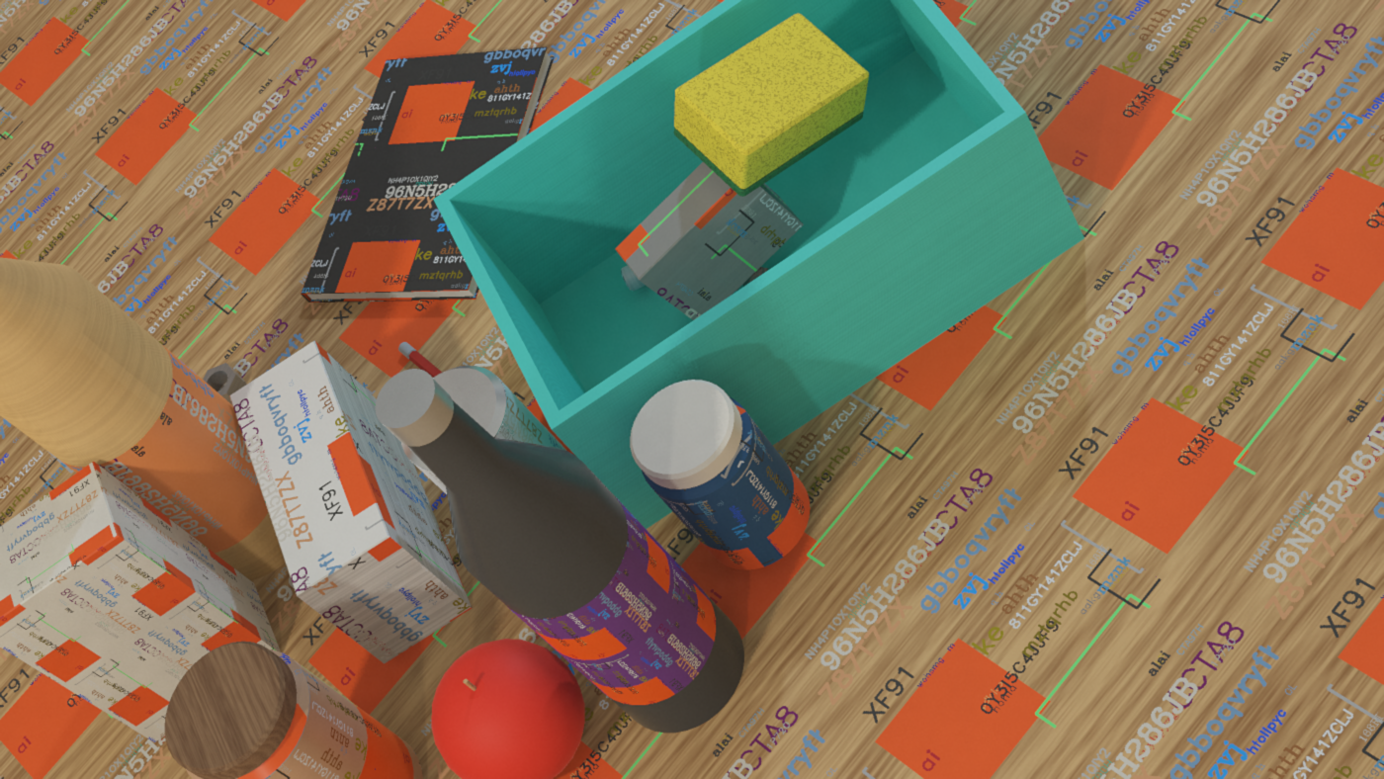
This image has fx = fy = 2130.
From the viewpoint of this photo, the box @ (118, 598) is 47.2 inches away.
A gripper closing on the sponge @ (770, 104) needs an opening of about 2.7 inches.
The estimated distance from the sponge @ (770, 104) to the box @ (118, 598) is 18.0 inches.
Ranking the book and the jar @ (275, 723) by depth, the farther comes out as the book.
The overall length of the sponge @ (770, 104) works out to 4.0 inches.
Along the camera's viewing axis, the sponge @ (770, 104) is 46.5 inches out.
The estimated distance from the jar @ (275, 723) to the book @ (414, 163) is 19.2 inches.
